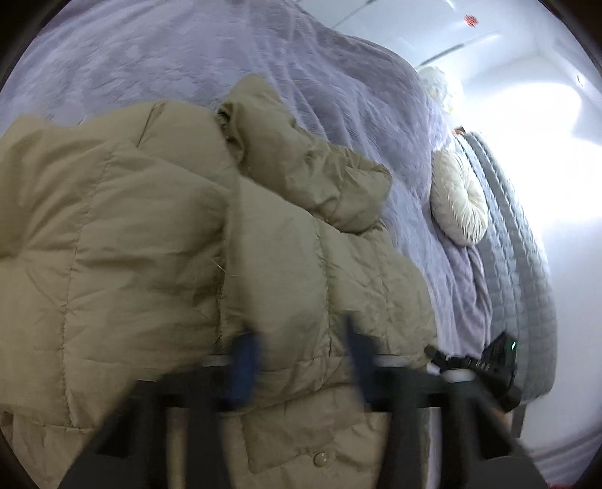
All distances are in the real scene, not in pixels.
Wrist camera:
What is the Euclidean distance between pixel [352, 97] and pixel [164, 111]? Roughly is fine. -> 42 cm
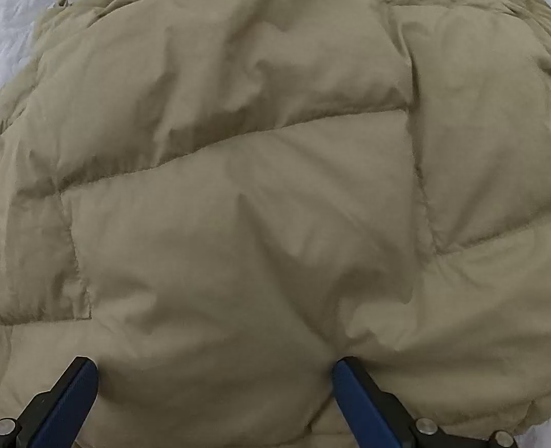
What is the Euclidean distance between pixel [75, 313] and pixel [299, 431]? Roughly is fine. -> 11 cm
